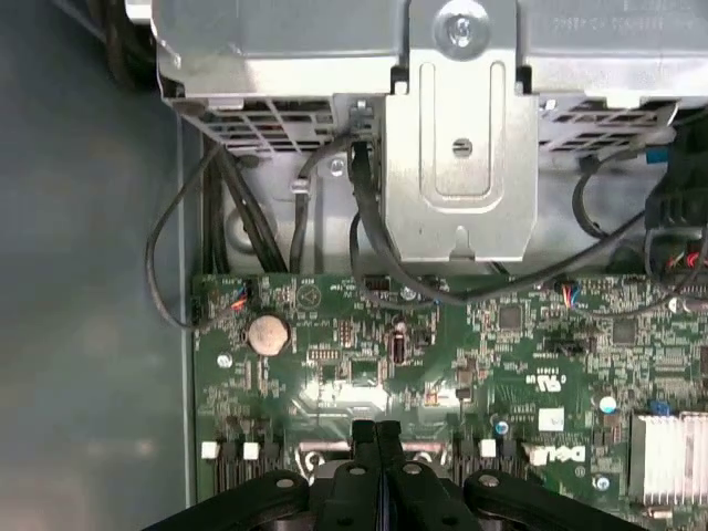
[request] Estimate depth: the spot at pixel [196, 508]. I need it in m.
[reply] I'd say 0.092 meters.
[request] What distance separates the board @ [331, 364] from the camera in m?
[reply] 0.226 meters, roughly.
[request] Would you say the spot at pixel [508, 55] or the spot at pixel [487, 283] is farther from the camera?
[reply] That would be the spot at pixel [487, 283].
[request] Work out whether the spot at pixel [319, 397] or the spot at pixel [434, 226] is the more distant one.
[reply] The spot at pixel [319, 397] is the more distant one.
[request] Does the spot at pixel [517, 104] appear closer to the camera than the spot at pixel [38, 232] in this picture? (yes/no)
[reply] no
